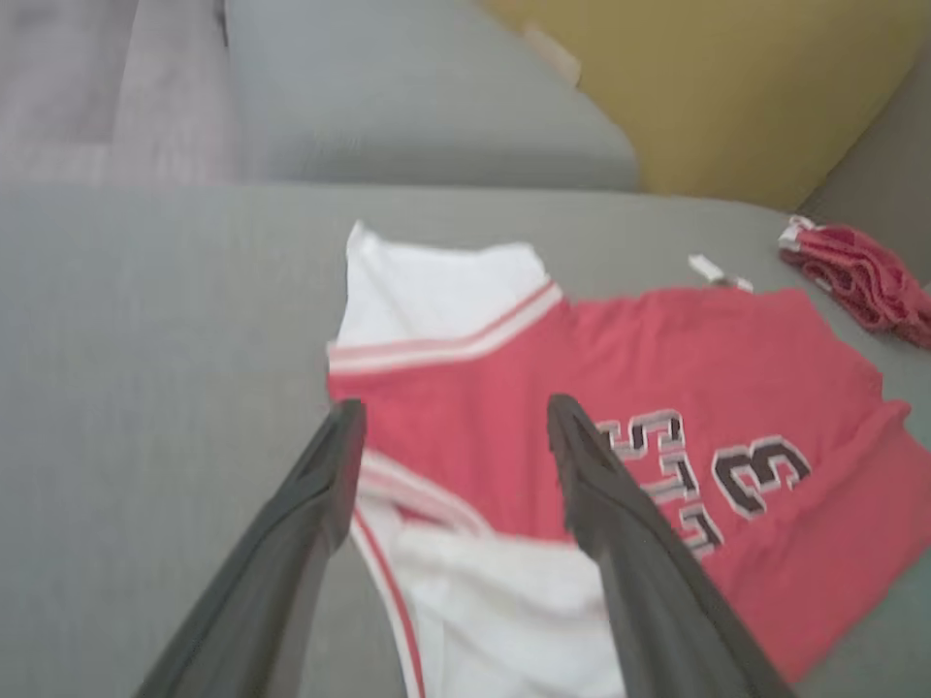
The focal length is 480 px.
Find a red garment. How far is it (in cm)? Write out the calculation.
Position in the image: (844, 260)
Edge pixels: (848, 310), (895, 256)
Span in the image = sqrt((895 - 848)^2 + (310 - 256)^2) = 72 px
Real span ≈ 6.7 cm
Depth = focal length * real span / span in the image = 480 * 6.7 / 72 = 44.7 cm
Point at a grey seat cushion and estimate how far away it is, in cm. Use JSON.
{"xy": [400, 95], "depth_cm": 59.9}
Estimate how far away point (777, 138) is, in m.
0.68
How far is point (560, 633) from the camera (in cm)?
17.7
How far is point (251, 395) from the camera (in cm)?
23.2
